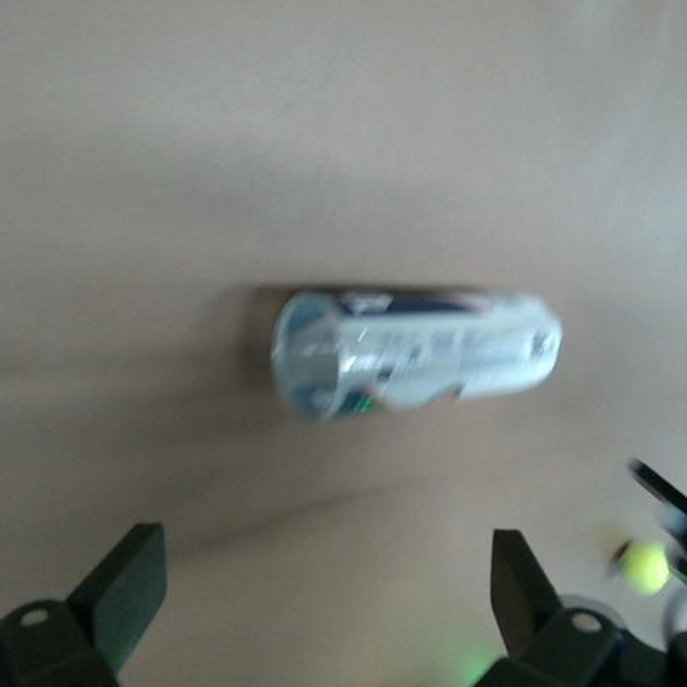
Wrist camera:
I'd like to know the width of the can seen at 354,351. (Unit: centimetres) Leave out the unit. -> 7.2
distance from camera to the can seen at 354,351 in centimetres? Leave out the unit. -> 30.2
